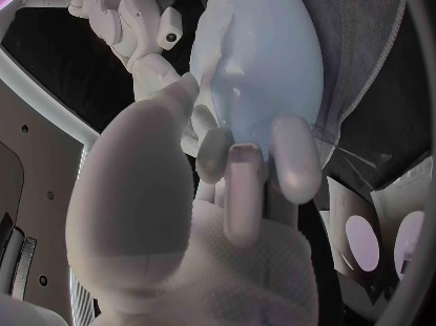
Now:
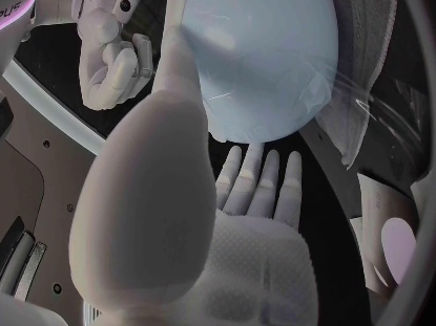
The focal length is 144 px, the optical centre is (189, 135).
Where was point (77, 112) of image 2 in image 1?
[55, 93]
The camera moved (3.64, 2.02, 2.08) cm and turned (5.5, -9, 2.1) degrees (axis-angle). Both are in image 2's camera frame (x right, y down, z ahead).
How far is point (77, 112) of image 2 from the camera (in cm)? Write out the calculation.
In image 1: (55, 93)
Lens distortion: too large to triangulate
Depth ≈ 136.2 cm
